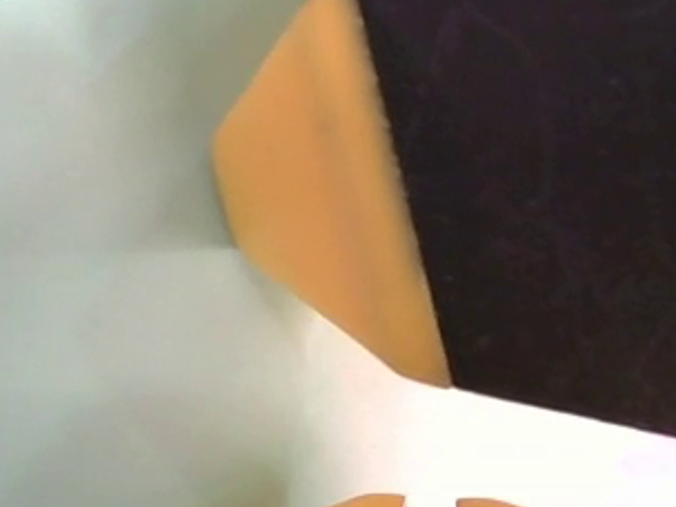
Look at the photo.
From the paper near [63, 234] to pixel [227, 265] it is 1.9cm.
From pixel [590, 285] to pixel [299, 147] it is 3.1cm.
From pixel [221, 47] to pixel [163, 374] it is 3.9cm.
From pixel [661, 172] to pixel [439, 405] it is 6.7cm.
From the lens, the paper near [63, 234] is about 9.7cm away.
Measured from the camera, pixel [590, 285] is 6.5cm away.
